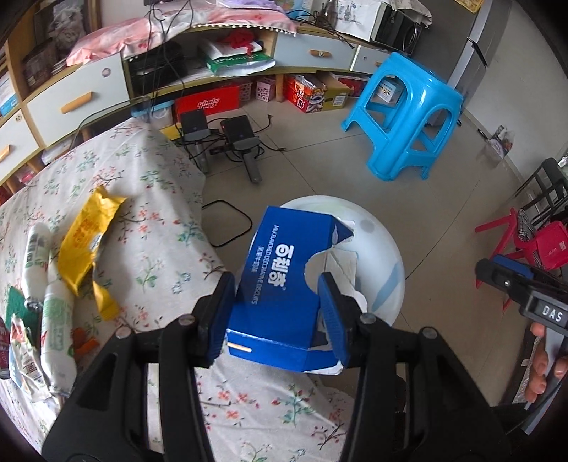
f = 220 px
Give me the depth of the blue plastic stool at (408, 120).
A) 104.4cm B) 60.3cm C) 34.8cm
B

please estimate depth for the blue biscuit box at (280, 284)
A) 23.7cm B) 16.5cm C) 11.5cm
C

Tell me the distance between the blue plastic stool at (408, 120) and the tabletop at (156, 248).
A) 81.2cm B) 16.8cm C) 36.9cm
A

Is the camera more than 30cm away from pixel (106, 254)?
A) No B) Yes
A

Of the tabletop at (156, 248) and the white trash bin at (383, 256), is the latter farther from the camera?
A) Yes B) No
A

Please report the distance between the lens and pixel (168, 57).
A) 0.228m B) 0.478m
B

